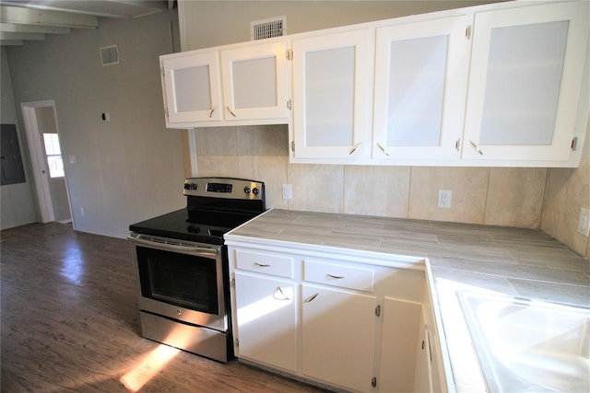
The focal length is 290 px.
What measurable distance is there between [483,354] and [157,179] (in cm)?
390

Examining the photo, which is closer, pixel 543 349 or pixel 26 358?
pixel 543 349

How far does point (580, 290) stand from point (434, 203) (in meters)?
0.87

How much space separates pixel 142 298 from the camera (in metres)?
2.13

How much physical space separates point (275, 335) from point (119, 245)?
3411mm

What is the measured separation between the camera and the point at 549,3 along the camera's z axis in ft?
4.15

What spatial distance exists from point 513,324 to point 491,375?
0.34 meters

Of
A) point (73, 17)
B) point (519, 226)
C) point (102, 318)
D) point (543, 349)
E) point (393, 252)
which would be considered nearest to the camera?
point (543, 349)

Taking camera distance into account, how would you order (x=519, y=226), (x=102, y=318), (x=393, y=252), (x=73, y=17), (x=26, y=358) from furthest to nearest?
(x=73, y=17) → (x=102, y=318) → (x=26, y=358) → (x=519, y=226) → (x=393, y=252)

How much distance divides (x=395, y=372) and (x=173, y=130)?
3.37 m

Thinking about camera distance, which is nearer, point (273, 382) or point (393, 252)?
point (393, 252)

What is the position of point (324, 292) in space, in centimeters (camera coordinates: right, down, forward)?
(16, 52, 157)

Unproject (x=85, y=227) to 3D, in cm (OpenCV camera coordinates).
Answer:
(-342, 51, 472)

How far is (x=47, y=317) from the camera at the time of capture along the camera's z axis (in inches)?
100

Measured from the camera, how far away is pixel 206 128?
243 cm

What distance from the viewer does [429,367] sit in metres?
1.03

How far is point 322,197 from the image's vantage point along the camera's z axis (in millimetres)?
2139

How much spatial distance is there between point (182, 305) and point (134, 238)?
0.56 metres

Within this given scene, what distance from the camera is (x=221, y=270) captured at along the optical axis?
1784 millimetres

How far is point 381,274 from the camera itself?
56.7 inches

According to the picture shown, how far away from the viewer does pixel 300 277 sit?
1.62m

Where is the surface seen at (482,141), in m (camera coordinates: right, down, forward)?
(0.94, -0.28, 1.45)
